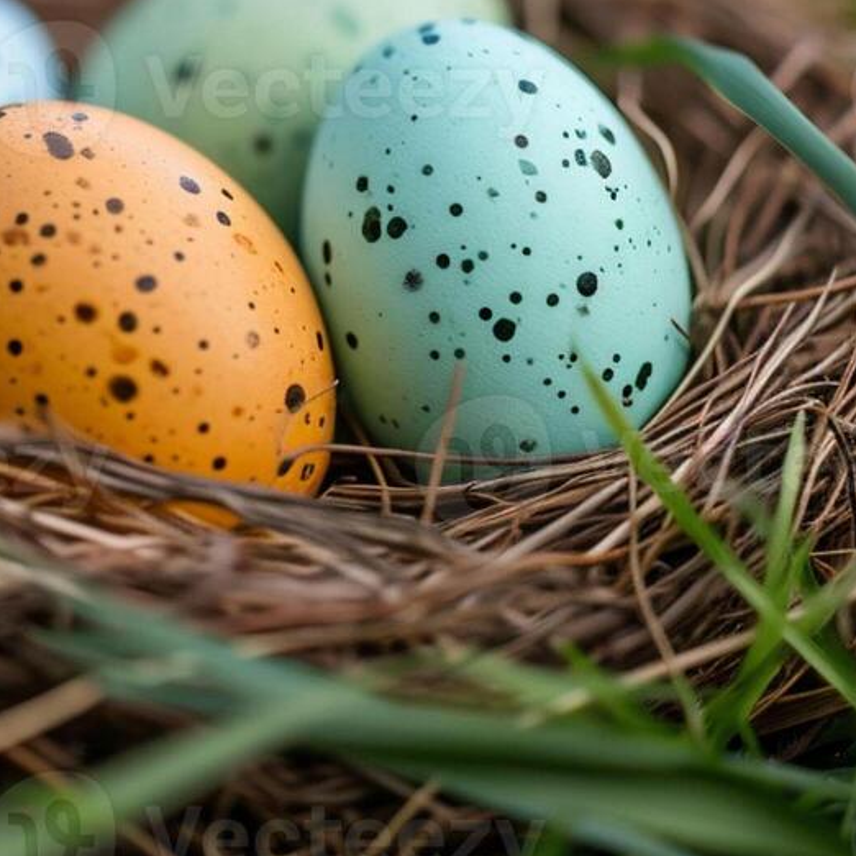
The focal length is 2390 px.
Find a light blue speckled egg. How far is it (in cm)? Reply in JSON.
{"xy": [492, 248], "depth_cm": 22.6}
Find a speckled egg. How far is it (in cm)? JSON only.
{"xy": [110, 295], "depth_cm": 21.9}
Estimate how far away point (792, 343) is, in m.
0.228
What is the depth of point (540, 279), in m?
0.226
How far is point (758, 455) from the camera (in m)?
0.220
